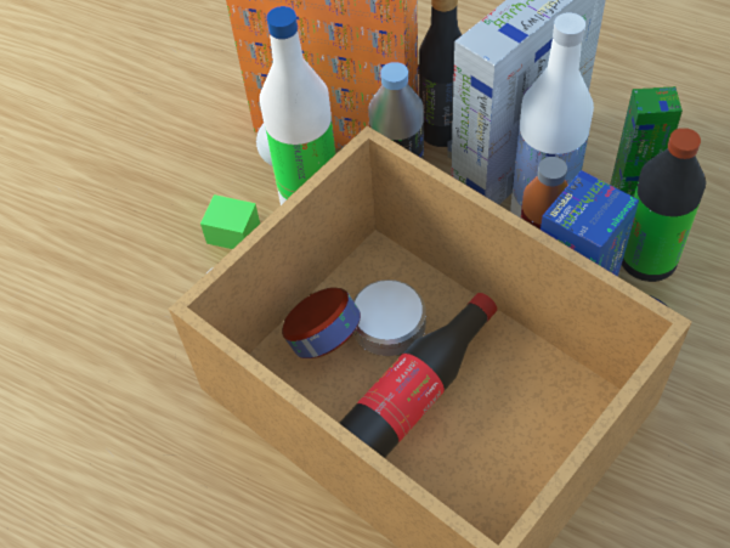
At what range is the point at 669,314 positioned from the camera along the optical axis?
953 mm

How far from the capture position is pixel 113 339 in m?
1.170

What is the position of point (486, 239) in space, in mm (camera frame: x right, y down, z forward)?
(129, -36, 1073)

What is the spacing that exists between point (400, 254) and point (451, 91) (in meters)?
0.207

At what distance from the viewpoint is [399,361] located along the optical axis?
3.518 feet

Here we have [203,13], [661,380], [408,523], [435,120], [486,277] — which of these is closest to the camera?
[408,523]

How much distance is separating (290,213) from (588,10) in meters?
0.399

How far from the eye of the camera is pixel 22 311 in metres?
1.199

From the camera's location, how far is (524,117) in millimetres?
1086

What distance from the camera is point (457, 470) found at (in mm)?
1055

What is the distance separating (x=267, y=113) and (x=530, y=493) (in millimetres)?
489

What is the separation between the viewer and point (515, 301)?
1121mm

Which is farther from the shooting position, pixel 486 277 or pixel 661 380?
pixel 486 277

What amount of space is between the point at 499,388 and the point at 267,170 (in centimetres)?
42.2

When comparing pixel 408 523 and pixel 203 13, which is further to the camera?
pixel 203 13

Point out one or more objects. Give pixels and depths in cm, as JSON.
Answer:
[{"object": "block", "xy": [228, 221], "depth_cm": 120.4}, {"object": "box", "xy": [513, 69], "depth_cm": 105.9}, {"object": "bottle", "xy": [416, 379], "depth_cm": 105.1}]

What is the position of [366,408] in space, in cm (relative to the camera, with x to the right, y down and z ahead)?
(0.1, 13.8, 103.6)

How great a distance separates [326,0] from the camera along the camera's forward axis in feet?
3.628
